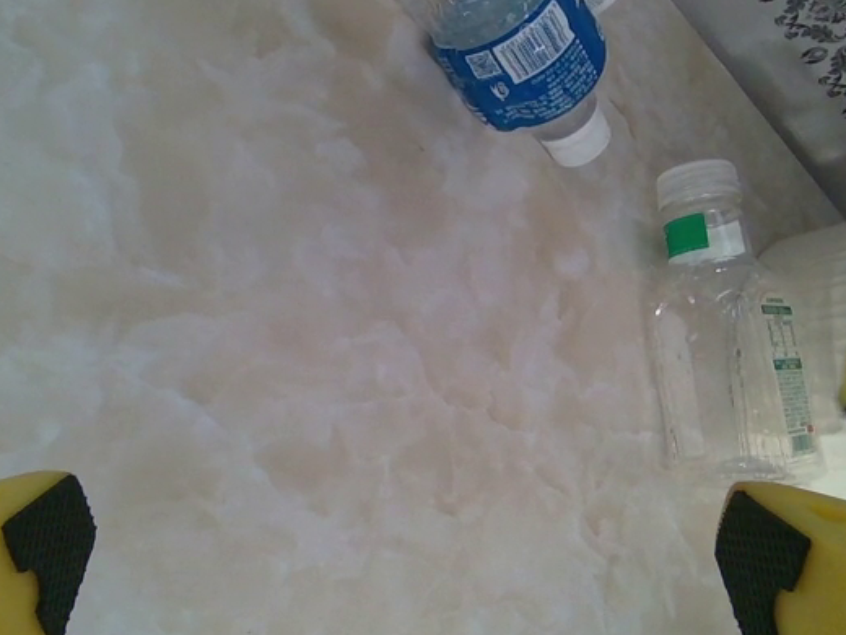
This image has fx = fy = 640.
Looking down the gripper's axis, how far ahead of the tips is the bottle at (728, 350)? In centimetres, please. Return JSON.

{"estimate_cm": 19.9}

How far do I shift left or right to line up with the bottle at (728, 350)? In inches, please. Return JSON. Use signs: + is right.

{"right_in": 6.4}

